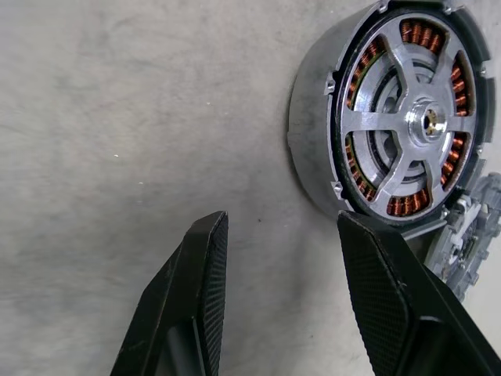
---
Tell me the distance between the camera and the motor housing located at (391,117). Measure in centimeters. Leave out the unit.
11.4
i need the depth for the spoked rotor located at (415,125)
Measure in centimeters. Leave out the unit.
11.7
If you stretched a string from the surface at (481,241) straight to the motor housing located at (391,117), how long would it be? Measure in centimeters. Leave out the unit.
10.0
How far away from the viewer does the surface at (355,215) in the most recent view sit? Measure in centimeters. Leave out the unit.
10.1
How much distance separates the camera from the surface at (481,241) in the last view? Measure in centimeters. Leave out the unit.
16.1
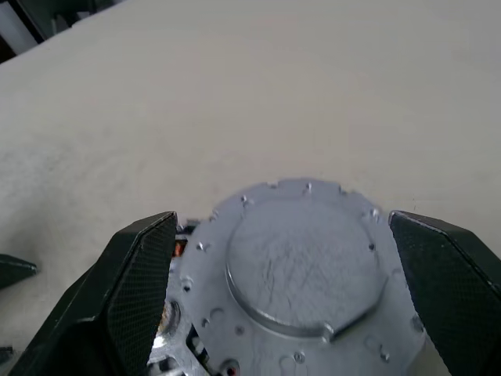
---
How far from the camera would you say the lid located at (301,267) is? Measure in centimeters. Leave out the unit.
10.7
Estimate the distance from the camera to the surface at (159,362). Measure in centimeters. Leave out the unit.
10.4
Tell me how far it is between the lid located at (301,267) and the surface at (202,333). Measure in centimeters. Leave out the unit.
4.0
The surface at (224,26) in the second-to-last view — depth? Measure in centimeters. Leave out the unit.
10.4
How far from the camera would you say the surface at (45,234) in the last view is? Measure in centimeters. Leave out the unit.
20.5
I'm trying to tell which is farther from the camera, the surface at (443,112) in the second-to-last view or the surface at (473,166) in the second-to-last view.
surface at (473,166) in the second-to-last view
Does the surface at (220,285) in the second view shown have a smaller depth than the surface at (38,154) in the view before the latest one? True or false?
false
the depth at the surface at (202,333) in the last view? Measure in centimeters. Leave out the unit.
10.2
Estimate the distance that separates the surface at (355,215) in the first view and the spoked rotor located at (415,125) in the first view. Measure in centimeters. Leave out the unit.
4.6
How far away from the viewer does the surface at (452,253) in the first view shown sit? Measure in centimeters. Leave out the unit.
15.4
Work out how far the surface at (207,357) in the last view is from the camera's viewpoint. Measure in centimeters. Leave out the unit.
10.2
